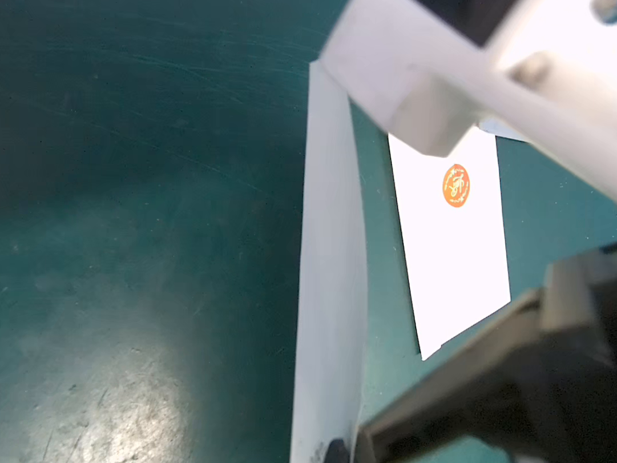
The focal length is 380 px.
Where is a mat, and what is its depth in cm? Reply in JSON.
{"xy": [117, 423], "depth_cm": 17.5}
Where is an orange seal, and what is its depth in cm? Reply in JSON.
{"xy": [456, 185], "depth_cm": 28.4}
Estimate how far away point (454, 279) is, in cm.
29.0
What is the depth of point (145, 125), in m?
0.17
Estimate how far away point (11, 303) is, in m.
0.15
